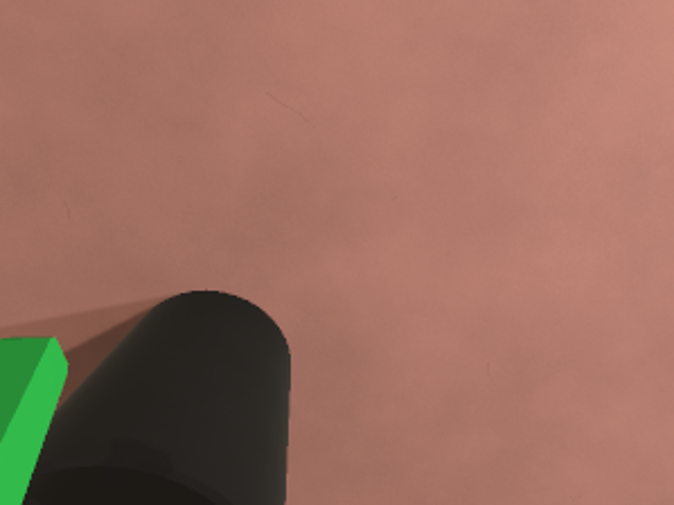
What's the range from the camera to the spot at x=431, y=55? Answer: Maybe 10.7 inches.
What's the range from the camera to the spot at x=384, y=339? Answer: Maybe 12.5 inches.
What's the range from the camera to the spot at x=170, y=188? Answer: Maybe 11.8 inches.
